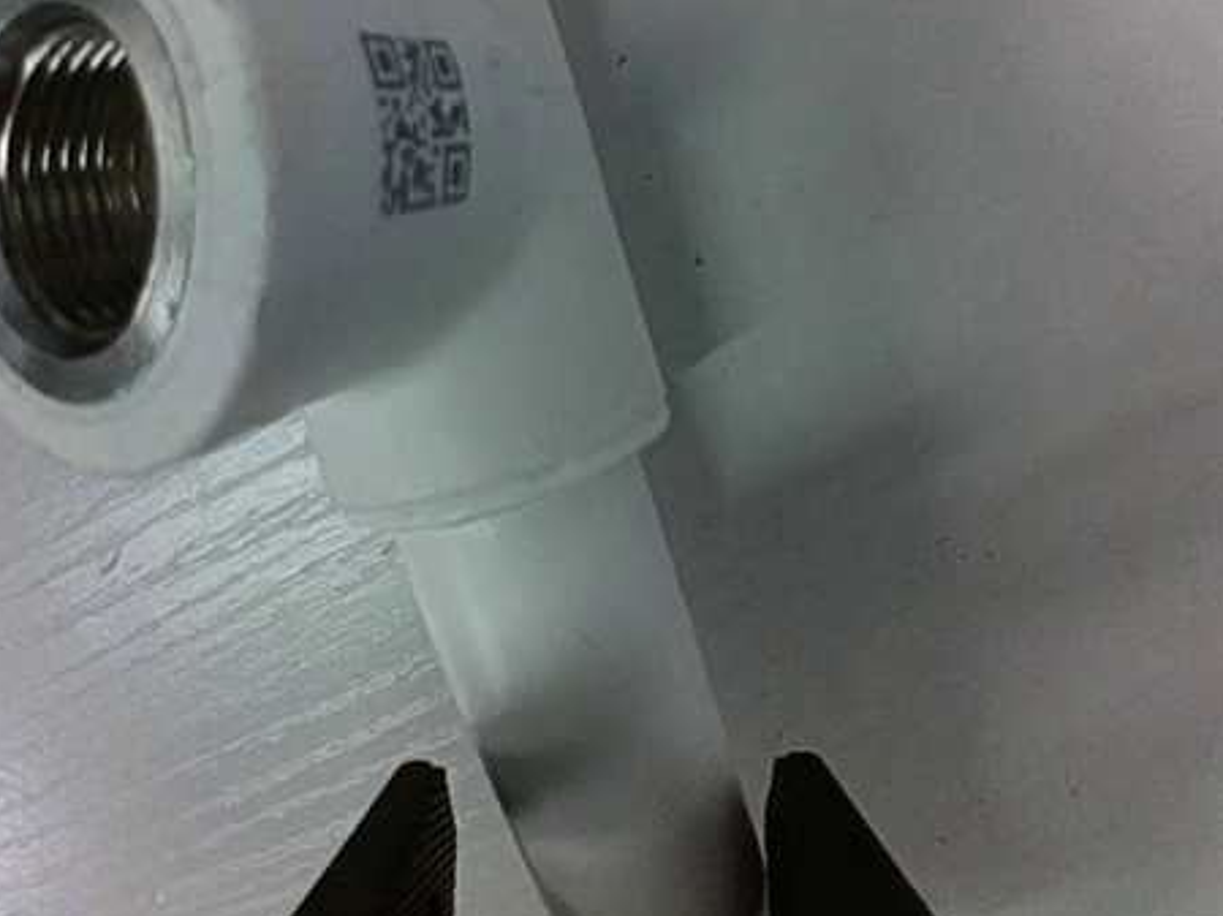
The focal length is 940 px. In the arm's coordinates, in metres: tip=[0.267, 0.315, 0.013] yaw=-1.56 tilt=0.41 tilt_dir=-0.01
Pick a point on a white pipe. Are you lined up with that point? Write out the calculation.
White pipe: pixel (577, 691)
Going straight down, the gripper lands at: (631, 793)
Gap right in the picture ~ -0.005 m
Gap up in the picture ~ 0.018 m
Picture right, in the arm's axes = (cos(yaw), sin(yaw)) = (cos(-1.56), sin(-1.56)) = (0.011, -1.000)
Picture up, in the arm's axes = (-sin(yaw), cos(yaw)) = (1.000, 0.011)
Move = gap right * picture right + gap up * picture up = -0.005 * (0.011, -1.000) + 0.018 * (1.000, 0.011) = (0.018, 0.005) m
Goal = tip + move = (0.267, 0.315) + (0.018, 0.005) = (0.285, 0.320) m
Distance to move = sqrt(0.018**2 + 0.005**2) = 0.019 m
Lined up (within 0.02 m)? 0.019 < 0.02, so yes
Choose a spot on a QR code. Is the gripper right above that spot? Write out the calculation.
QR code: pixel (417, 123)
Going straight down, the gripper lands at: (631, 793)
Gap right in the picture ~ -0.014 m
Gap up in the picture ~ 0.066 m
Picture right, in the arm's axes = (cos(yaw), sin(yaw)) = (cos(-1.56), sin(-1.56)) = (0.011, -1.000)
Picture up, in the arm's axes = (-sin(yaw), cos(yaw)) = (1.000, 0.011)
Move = gap right * picture right + gap up * picture up = -0.014 * (0.011, -1.000) + 0.066 * (1.000, 0.011) = (0.066, 0.015) m
Goal = tip + move = (0.267, 0.315) + (0.066, 0.015) = (0.333, 0.330) m
Distance to move = sqrt(0.066**2 + 0.015**2) = 0.068 m
Lined up (within 0.02 m)? 0.068 >= 0.02, so no
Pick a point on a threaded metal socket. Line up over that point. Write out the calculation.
Threaded metal socket: pixel (66, 175)
Going straight down, the gripper lands at: (631, 793)
Gap right in the picture ~ -0.037 m
Gap up in the picture ~ 0.062 m
Picture right, in the arm's axes = (cos(yaw), sin(yaw)) = (cos(-1.56), sin(-1.56)) = (0.011, -1.000)
Picture up, in the arm's axes = (-sin(yaw), cos(yaw)) = (1.000, 0.011)
Move = gap right * picture right + gap up * picture up = -0.037 * (0.011, -1.000) + 0.062 * (1.000, 0.011) = (0.062, 0.038) m
Goal = tip + move = (0.267, 0.315) + (0.062, 0.038) = (0.329, 0.353) m
Distance to move = sqrt(0.062**2 + 0.038**2) = 0.073 m
Lined up before the move (within 0.02 m)? 0.073 >= 0.02, so no
